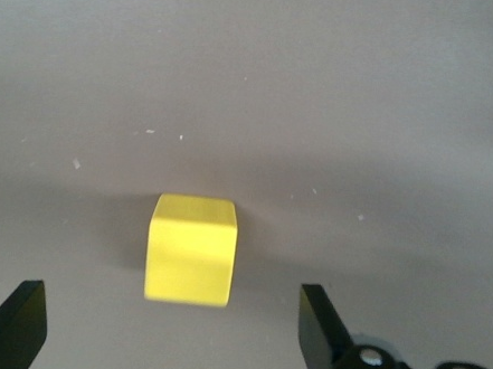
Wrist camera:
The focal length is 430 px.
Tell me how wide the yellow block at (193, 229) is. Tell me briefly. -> Looks like 4.9 cm.
